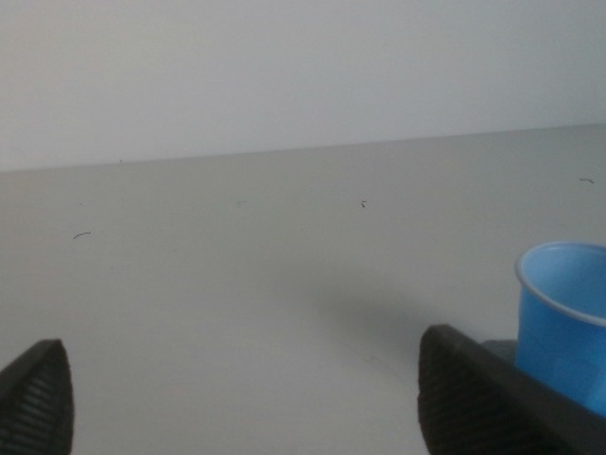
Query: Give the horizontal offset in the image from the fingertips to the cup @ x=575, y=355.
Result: Right 0.158 meters
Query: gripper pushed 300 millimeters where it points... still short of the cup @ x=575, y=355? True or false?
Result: False
